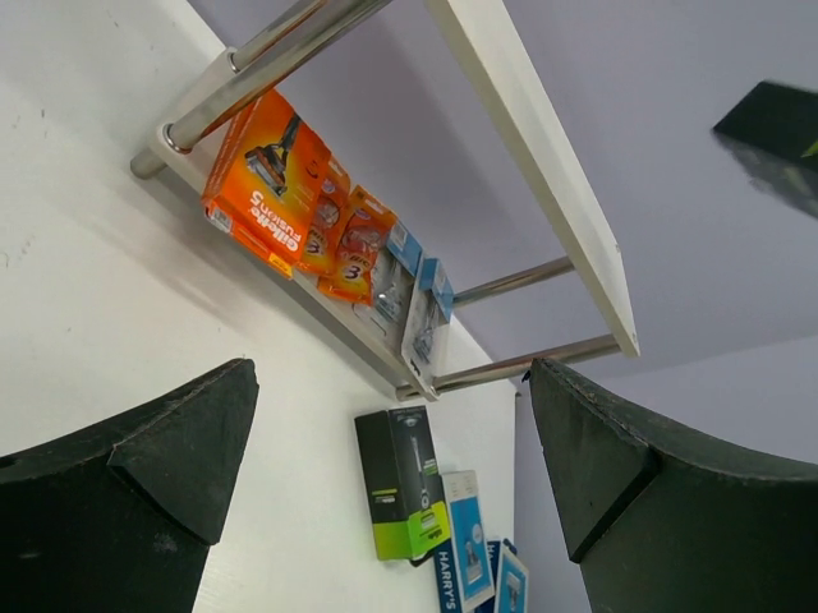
Operator: real length of the black-and-lime-green box at pixel (x=401, y=478)?
Robot: close to 0.18 m
Operator: Work out how far the black-and-lime-green box at pixel (x=401, y=478) is from the camera's viewpoint.
Robot: 0.62 m.
